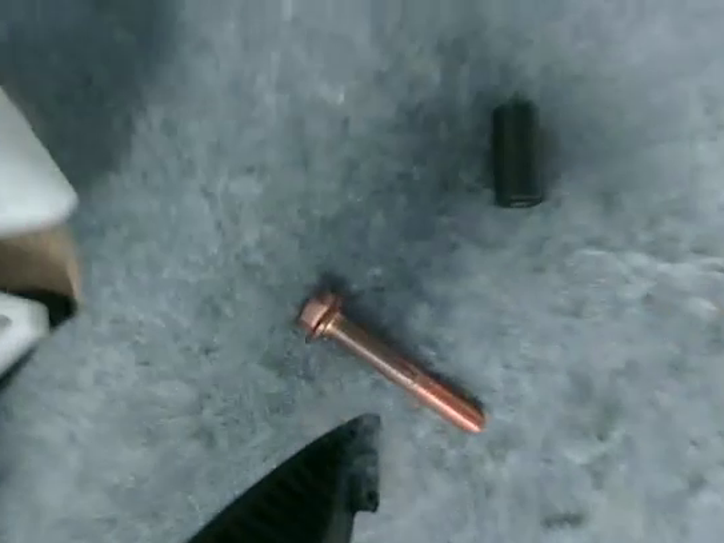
Prompt: What's the distance between the black sleeve at (515, 155) and the copper bolt at (390, 362)? Roughly is fine. Write numbers in words.
Response: Eight centimetres

Prompt: Work out how long the black sleeve is. Roughly is fine. Write numbers in words.
Response: Four centimetres

